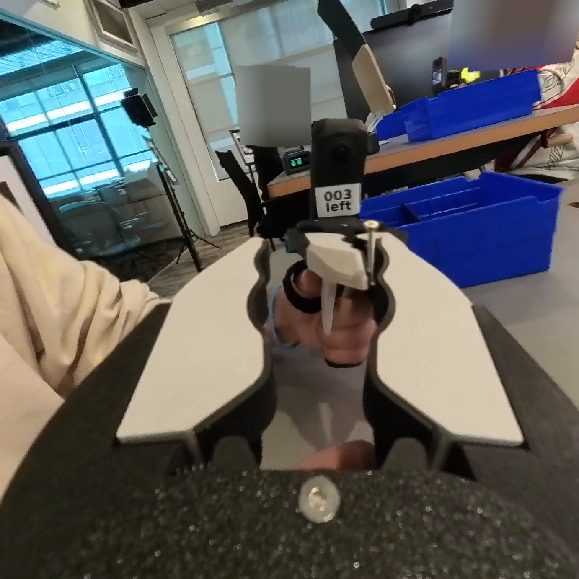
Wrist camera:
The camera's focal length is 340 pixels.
1. Say the depth of the spot at pixel (491, 225). A rough figure will do.
It's 36 cm away.
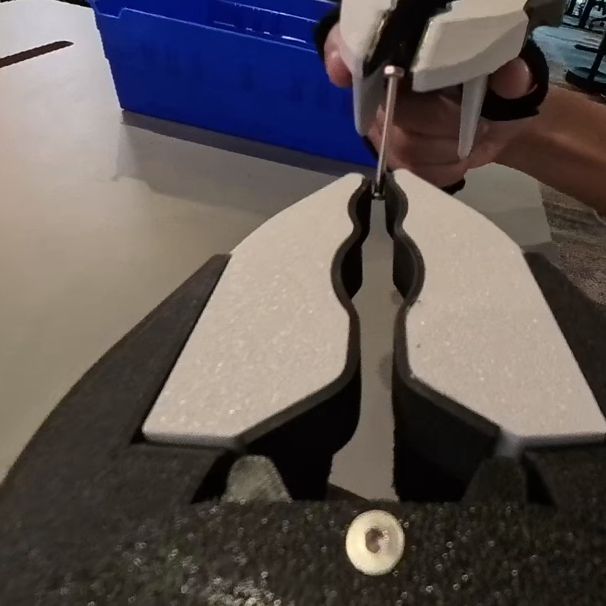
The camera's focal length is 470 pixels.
2. Say the depth of the spot at pixel (155, 341). A rough figure will do.
It's 8 cm away.
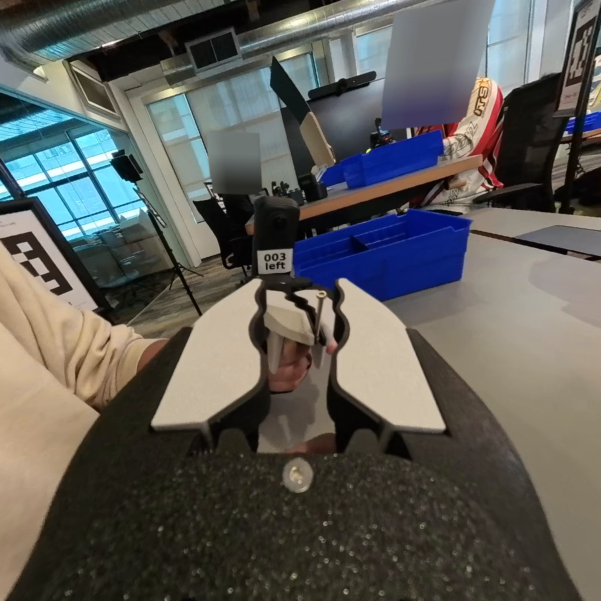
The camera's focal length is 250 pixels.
3. Say the depth of the spot at pixel (249, 378). A rough figure will do.
It's 7 cm away.
